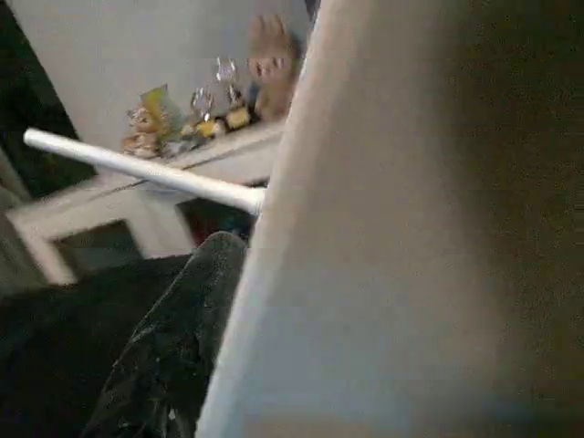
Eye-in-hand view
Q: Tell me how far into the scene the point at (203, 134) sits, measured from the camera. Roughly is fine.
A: ~84 cm
